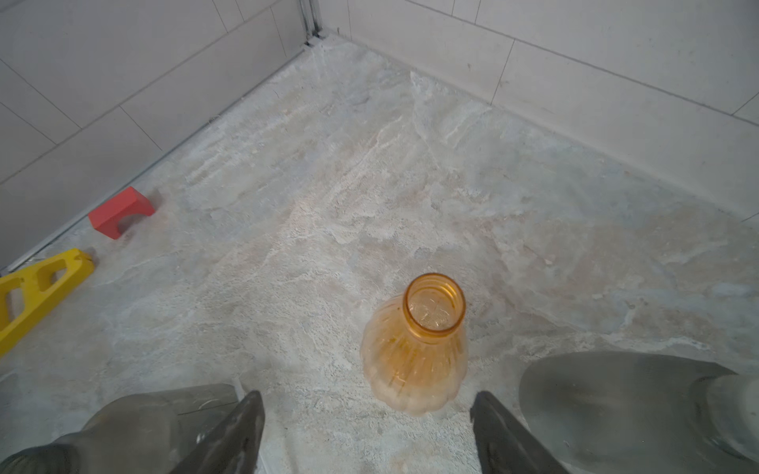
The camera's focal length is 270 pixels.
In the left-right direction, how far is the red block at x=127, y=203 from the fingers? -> left 324 millimeters
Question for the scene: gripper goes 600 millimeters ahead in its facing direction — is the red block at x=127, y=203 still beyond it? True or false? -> false
